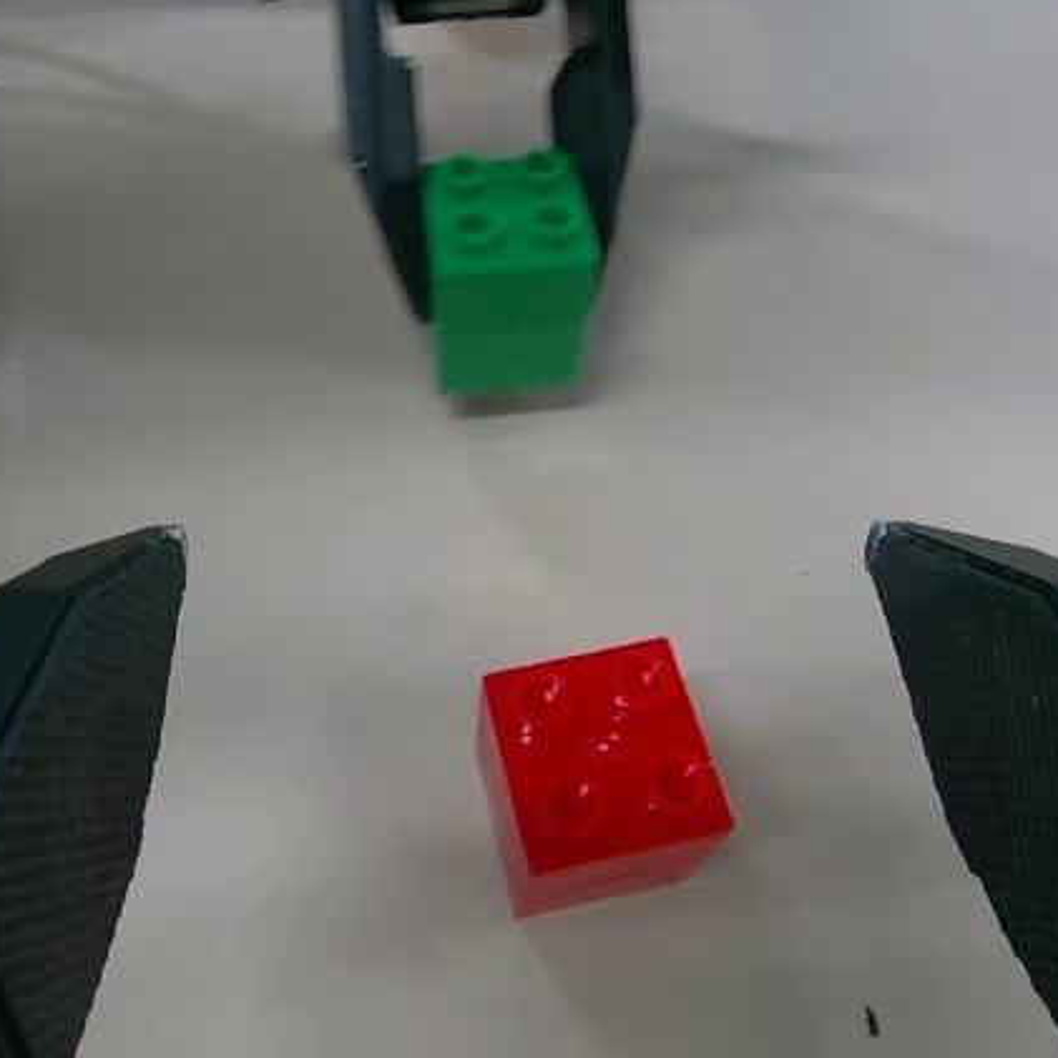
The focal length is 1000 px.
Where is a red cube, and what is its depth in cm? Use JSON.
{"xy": [606, 767], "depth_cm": 14.3}
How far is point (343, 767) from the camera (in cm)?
17.0
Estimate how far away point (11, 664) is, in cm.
6.7
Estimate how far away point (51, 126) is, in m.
0.275
